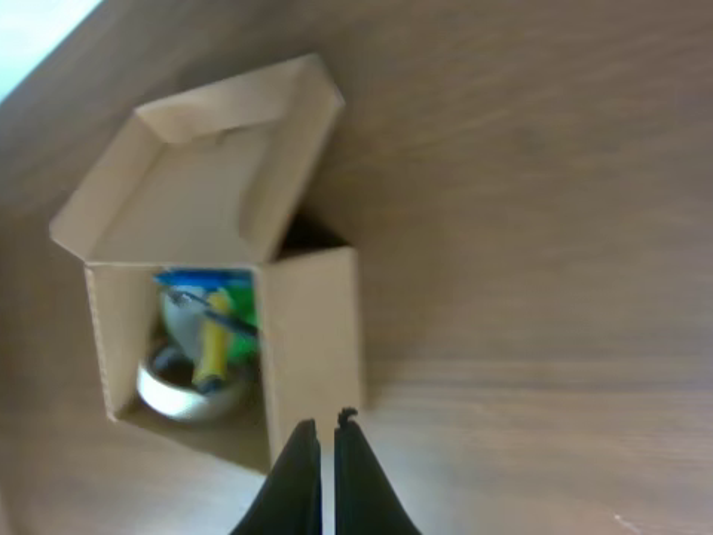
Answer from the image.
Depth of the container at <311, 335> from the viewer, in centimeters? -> Maybe 31.0 cm.
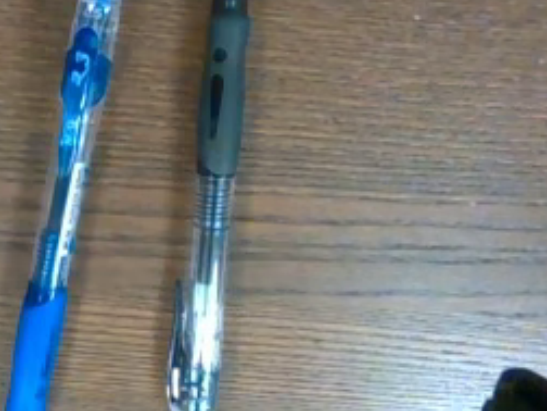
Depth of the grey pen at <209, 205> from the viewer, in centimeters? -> Maybe 18.5 cm.
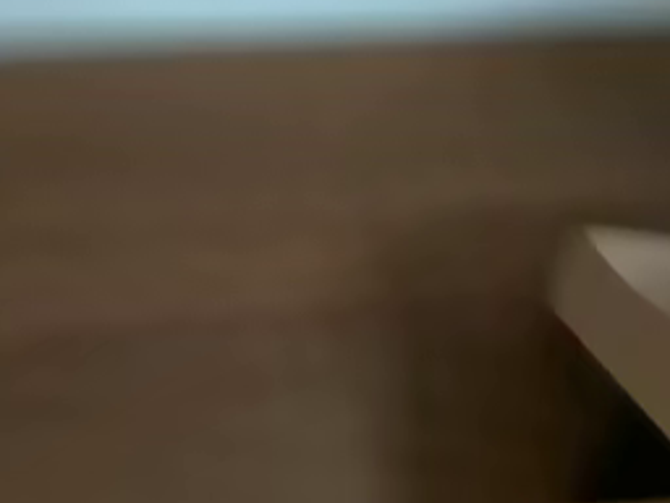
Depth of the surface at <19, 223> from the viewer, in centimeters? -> Maybe 38.5 cm.
